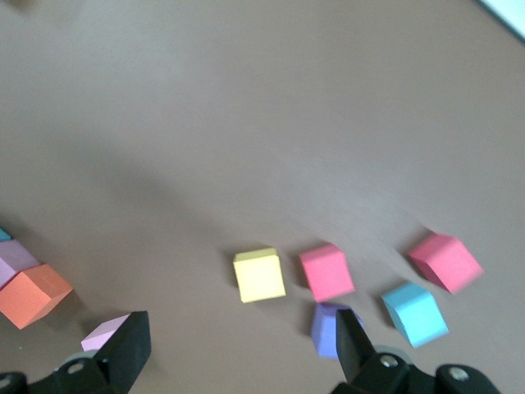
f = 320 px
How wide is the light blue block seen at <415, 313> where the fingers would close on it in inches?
approximately 2.9 in
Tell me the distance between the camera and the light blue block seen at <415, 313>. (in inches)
approximately 18.3 in
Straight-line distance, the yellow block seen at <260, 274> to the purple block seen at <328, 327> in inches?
approximately 5.0 in
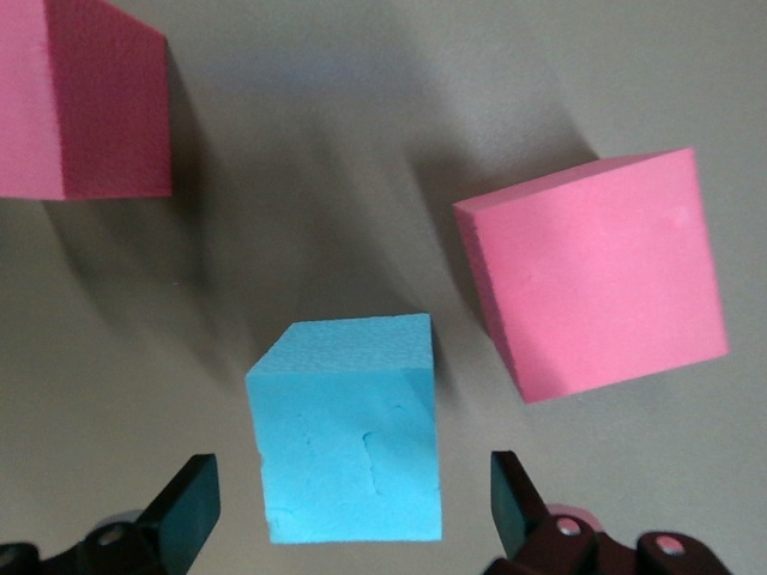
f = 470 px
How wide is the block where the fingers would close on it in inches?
approximately 2.2 in
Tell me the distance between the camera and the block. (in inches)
approximately 5.5 in
